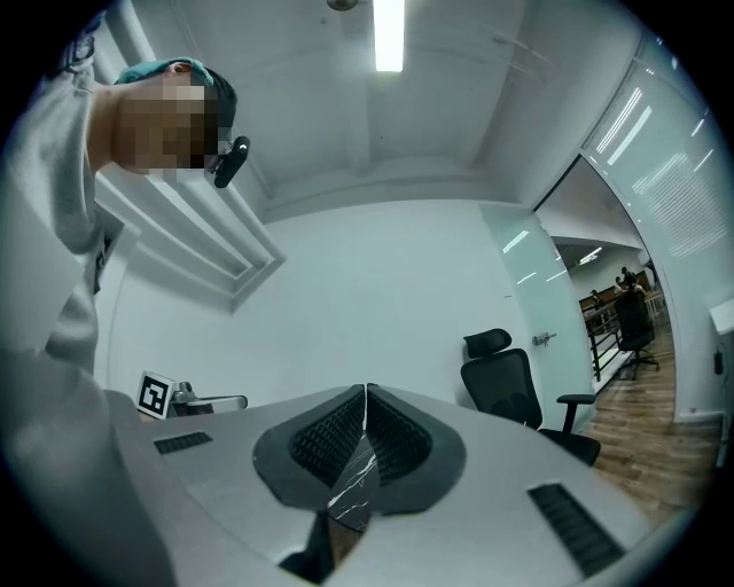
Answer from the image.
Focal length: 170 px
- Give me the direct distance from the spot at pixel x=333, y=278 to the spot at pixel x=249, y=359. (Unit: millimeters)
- about 905 millimeters
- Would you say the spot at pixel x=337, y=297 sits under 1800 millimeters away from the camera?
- yes
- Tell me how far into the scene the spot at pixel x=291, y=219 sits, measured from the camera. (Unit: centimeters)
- about 153.5 centimeters
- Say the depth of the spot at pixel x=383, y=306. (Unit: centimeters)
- about 123.5 centimeters
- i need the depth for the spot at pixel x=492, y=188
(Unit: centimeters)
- about 192.8 centimeters
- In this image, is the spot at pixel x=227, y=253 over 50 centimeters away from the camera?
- yes
